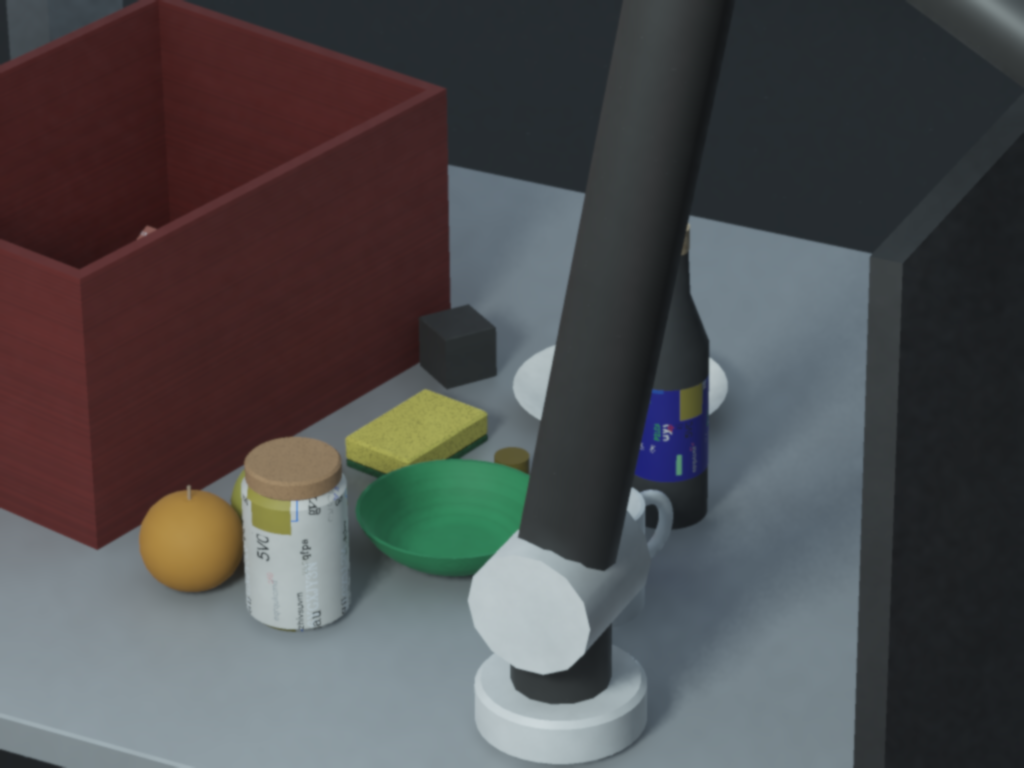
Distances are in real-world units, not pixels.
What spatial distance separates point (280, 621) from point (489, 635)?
0.22 meters

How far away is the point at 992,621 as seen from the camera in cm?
274.0

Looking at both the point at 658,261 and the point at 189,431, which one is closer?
the point at 658,261

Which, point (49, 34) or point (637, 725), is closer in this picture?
point (637, 725)

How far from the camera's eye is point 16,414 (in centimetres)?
312.7

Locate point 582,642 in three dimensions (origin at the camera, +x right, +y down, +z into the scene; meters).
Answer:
(0.046, 0.168, 2.823)

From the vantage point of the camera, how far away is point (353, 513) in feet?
10.40

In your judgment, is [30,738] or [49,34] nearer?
[30,738]

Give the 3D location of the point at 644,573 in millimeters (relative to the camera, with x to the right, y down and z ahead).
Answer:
(88, 126, 2887)

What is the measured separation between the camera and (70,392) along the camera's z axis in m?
3.08

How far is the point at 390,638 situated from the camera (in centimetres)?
301.8

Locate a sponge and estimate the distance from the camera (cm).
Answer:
(417, 434), 322.0 cm

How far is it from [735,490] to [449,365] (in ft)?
0.87

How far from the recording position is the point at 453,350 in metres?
3.32

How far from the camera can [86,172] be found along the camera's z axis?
11.291 feet

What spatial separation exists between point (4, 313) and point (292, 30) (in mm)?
2405

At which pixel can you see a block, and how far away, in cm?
(457, 346), 332.0 cm

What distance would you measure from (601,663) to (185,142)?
0.79m

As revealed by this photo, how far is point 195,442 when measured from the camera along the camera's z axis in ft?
10.43
